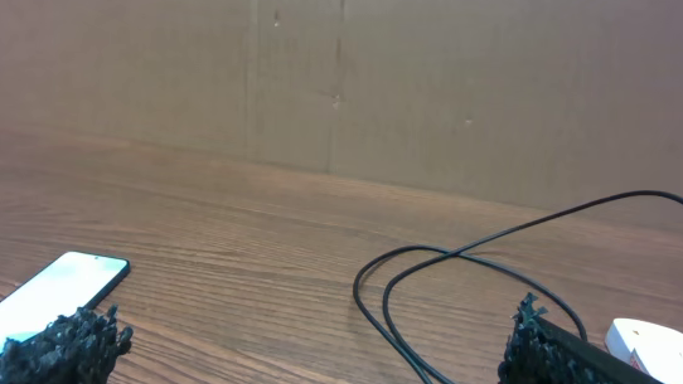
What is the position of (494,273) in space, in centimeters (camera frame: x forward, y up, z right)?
(45.1, -8.8, 16.3)

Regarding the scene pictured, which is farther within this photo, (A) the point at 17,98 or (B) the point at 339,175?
(A) the point at 17,98

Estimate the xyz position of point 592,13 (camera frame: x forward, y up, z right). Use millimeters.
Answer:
(509, 218, 304)

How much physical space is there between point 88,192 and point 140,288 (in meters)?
0.246

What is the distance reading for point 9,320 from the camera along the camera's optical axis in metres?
0.318

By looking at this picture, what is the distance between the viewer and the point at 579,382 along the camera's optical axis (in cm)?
7.5

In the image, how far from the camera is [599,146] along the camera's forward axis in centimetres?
56.2

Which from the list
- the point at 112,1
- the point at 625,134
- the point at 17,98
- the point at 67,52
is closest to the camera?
the point at 625,134

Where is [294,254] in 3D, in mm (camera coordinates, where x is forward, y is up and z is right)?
(450, -69, -53)

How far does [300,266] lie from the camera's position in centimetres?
43.4

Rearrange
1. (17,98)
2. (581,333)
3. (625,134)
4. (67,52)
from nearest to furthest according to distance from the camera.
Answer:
(581,333)
(625,134)
(67,52)
(17,98)

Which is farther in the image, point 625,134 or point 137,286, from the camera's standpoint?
point 625,134

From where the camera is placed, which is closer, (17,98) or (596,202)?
(596,202)

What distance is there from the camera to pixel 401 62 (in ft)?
1.902

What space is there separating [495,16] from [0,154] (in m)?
0.788

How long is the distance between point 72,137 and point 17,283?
457 millimetres

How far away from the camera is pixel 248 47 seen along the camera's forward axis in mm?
621

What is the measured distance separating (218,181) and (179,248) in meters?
0.179

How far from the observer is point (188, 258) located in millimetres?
428

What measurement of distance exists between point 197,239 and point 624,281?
472 mm

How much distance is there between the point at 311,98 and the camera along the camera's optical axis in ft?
2.063

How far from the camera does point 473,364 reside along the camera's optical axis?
33.7cm

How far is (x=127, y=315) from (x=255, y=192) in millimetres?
268
